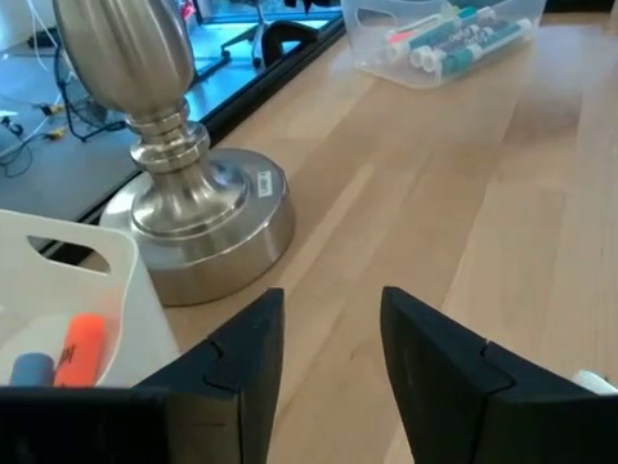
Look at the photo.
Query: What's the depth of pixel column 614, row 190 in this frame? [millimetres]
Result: Approximately 270 millimetres.
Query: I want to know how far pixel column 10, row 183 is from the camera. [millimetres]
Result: Approximately 2092 millimetres.
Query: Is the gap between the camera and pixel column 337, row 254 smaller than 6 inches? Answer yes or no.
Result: No.
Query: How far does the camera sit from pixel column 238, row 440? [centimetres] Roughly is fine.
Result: Approximately 6 centimetres.
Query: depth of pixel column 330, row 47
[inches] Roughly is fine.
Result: Approximately 21 inches.
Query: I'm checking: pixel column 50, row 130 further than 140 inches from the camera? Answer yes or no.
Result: No.
